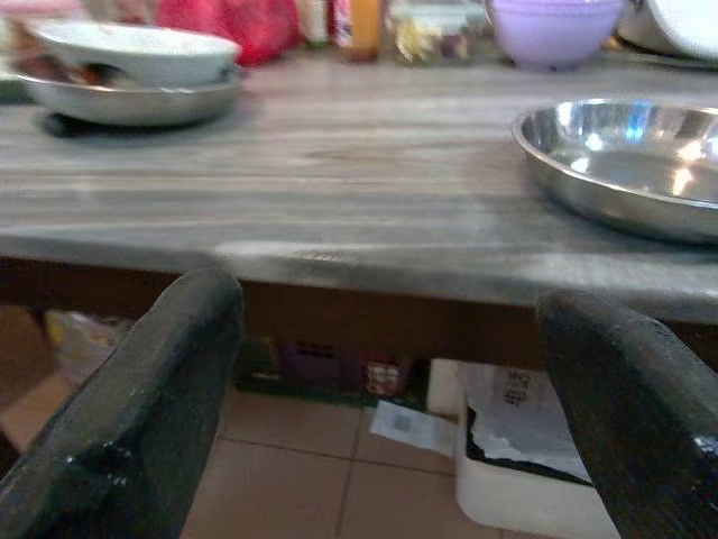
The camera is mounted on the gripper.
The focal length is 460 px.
Query: So which is further, the spot at (477, 420) or the spot at (323, 467)?
Result: The spot at (323, 467) is the farther one.
Query: need distance the spot at (352, 225) to the spot at (477, 420)
Use cm.
Result: 54.6cm
Query: please estimate depth for the spot at (626, 447)
Use cm.
Result: Roughly 6.9cm from the viewpoint.
Query: Which lies at a shorter distance from the camera: the spot at (638, 152) or the spot at (352, 225)?
Result: The closer one is the spot at (352, 225).
